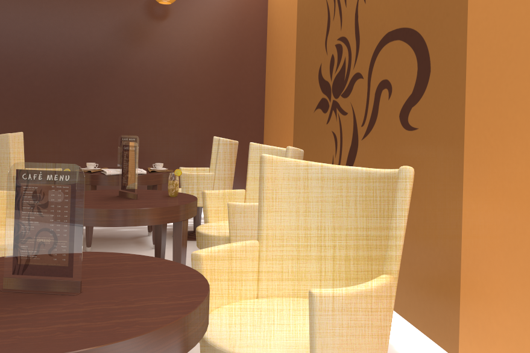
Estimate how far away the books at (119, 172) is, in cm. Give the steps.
Edges: (101, 171), (147, 171)
Real span: about 40.8 cm
Span in pixels = 147 - 101 = 46 px
Focal length: about 530 px
Depth = focal length * real span / span in pixels = 530 * 40.8 / 46 = 470.1 cm
